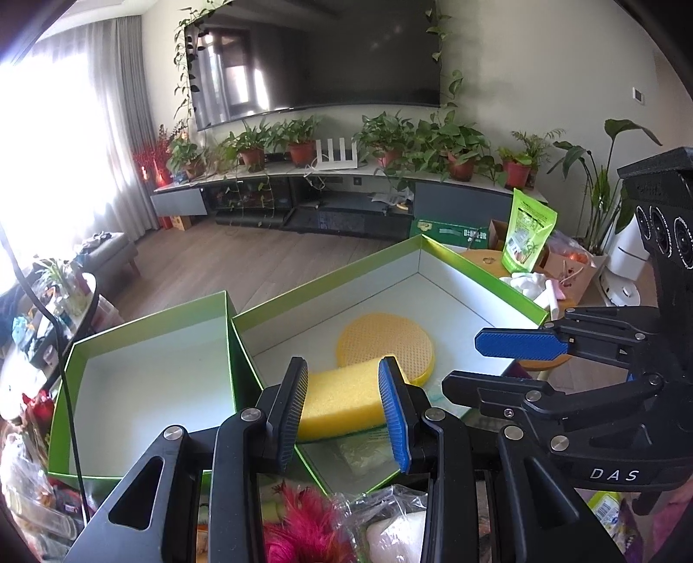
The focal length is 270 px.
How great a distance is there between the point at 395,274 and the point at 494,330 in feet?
0.77

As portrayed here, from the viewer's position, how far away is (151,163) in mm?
1517

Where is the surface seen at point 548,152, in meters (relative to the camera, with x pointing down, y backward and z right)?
(-0.744, -0.929, 1.053)

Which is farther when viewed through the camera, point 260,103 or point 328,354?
point 260,103

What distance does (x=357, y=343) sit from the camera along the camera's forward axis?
11.42 inches

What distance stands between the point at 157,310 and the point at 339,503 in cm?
148.5

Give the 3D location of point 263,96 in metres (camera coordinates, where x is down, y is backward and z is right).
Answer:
(-1.217, -1.237, -0.500)

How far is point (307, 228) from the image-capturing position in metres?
1.42

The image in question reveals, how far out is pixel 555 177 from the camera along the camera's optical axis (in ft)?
3.25

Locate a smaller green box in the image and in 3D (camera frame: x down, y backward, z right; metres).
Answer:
(153,383), at (0.110, -0.261, -0.243)

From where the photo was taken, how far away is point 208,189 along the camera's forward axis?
1.59 m

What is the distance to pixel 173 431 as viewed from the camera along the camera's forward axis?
64 mm

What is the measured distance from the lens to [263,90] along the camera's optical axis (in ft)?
3.96

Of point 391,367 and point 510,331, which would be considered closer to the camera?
point 391,367

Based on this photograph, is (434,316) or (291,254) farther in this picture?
(291,254)

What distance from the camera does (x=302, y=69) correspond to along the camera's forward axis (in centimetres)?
107.0

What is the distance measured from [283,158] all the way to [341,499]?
1.74 meters

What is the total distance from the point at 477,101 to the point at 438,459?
151.7cm
